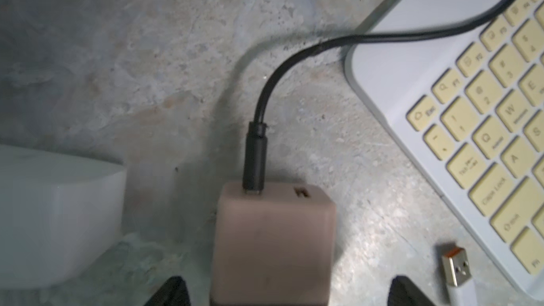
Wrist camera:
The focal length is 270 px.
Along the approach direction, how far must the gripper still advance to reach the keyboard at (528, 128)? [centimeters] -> 5
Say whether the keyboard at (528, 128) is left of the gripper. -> Nope.
